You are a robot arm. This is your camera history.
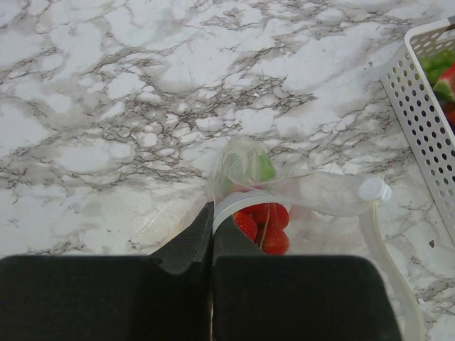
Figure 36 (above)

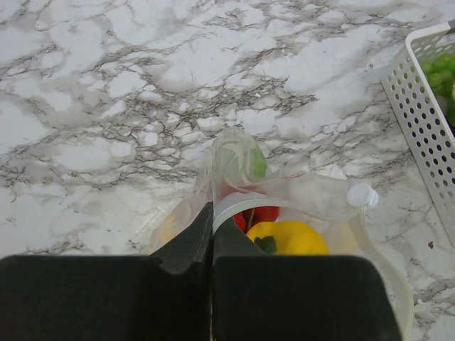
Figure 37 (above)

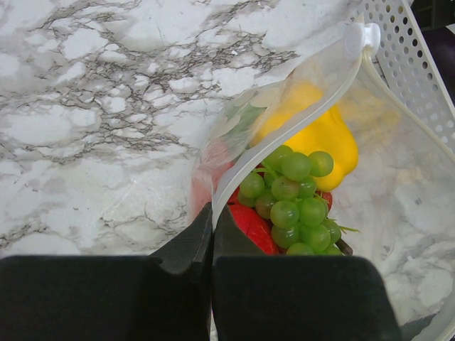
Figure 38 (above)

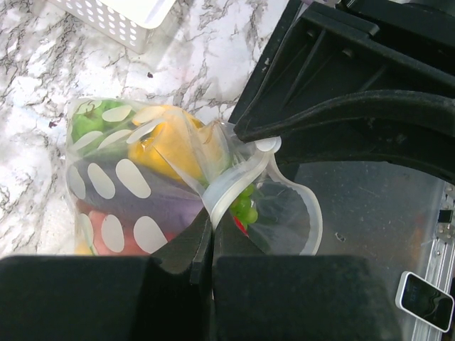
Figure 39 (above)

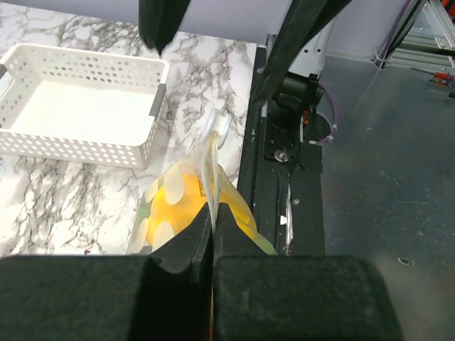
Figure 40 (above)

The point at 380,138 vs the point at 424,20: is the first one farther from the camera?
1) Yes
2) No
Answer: 2
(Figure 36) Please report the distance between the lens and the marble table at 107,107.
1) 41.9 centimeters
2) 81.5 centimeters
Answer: 1
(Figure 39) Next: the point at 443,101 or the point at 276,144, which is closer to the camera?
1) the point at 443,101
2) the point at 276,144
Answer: 1
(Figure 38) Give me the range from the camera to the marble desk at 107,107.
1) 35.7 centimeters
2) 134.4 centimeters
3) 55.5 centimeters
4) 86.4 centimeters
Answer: 1
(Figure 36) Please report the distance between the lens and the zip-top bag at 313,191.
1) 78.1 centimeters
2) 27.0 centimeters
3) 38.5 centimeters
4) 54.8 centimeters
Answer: 3
